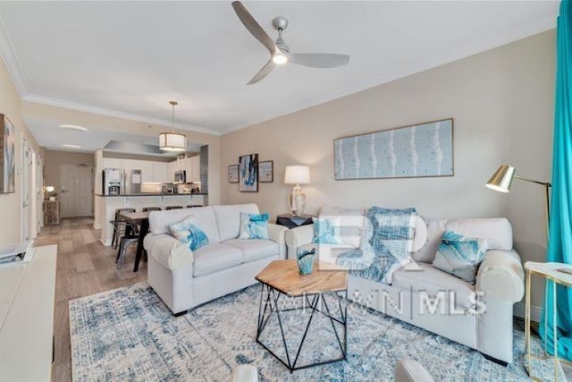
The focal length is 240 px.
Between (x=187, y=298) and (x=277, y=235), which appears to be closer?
(x=187, y=298)

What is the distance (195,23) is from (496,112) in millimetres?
2934

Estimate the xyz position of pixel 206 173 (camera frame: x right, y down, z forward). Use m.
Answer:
(-1.98, -0.45, 6.09)

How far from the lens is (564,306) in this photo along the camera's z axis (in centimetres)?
185

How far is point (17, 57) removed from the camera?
2658mm

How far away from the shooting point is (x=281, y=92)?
3693 mm

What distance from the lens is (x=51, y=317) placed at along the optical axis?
1.03 metres

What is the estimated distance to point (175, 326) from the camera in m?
2.17

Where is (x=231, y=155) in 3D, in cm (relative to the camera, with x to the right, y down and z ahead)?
(-129, -85, 580)

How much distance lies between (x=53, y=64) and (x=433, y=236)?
15.1 feet

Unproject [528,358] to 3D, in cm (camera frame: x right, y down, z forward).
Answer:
(164, 113, 164)

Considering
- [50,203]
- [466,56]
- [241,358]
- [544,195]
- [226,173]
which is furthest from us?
[50,203]

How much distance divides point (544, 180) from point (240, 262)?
3002mm

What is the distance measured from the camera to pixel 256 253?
2928mm

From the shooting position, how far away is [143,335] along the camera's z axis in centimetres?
202

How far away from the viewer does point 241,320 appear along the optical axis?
7.36ft

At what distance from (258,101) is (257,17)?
80.6 inches

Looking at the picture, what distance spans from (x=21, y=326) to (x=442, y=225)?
3.00 meters

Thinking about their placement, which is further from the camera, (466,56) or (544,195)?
(466,56)

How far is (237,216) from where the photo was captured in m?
3.48

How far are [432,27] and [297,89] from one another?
5.88 feet

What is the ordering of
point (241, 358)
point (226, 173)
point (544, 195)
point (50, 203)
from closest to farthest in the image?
1. point (241, 358)
2. point (544, 195)
3. point (226, 173)
4. point (50, 203)

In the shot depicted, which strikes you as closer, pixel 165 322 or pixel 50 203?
pixel 165 322
